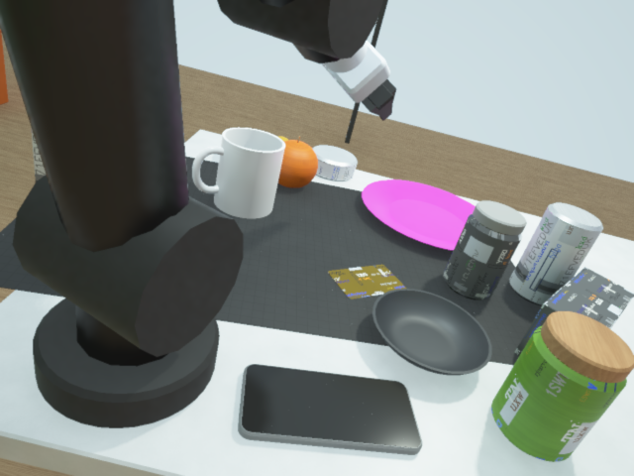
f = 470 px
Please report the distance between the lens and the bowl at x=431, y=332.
around 50.2 centimeters
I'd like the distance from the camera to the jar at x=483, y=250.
around 54.6 centimeters
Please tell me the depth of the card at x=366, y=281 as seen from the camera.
around 56.4 centimeters
